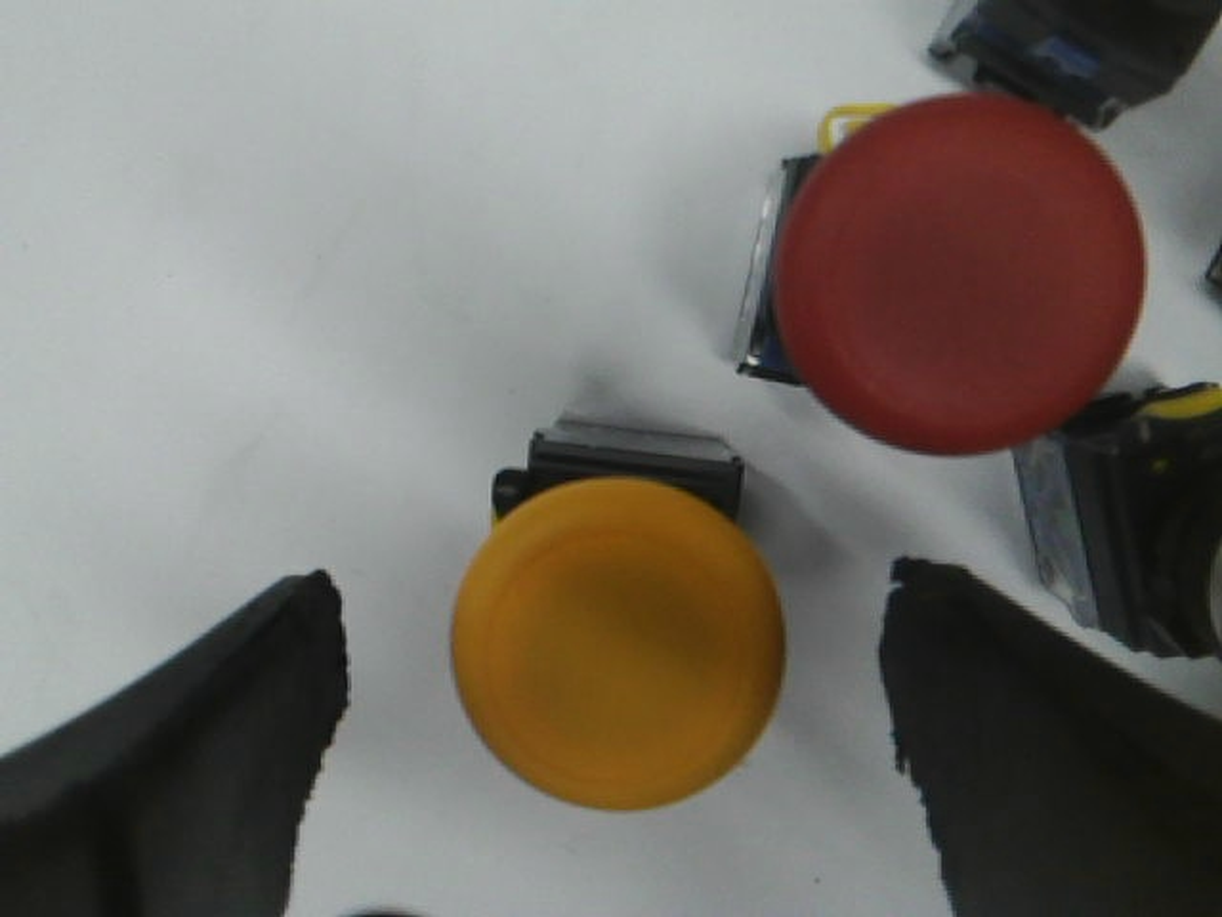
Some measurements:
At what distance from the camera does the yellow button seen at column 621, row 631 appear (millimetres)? 105 mm
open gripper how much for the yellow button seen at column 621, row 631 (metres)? 0.038 m
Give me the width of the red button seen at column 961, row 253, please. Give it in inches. 1.5 in
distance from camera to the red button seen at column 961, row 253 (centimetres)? 9.8 cm
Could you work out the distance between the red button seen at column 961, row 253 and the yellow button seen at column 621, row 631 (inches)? 2.2 in
